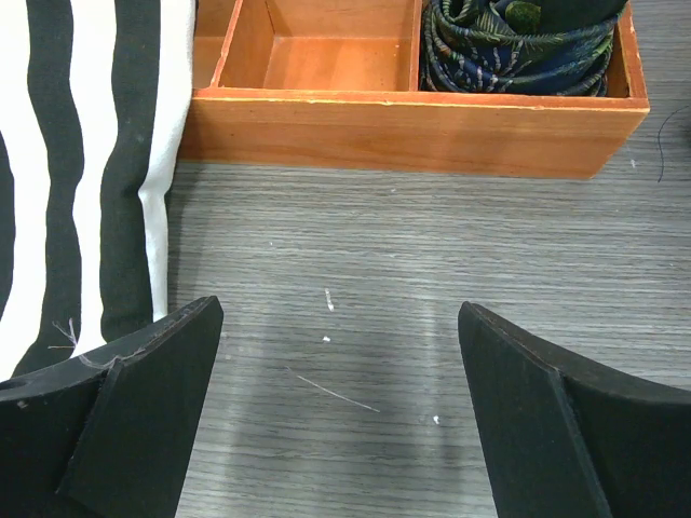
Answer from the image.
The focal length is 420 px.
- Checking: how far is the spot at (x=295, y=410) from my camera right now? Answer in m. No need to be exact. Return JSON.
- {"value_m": 0.17}
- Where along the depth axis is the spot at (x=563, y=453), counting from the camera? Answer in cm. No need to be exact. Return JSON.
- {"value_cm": 8}
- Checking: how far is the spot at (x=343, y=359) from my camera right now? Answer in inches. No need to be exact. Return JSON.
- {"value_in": 7}
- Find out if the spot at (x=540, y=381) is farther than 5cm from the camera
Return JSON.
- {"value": true}
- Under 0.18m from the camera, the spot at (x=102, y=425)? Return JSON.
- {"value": true}
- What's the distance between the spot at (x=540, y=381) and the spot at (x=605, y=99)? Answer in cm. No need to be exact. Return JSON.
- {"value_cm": 13}
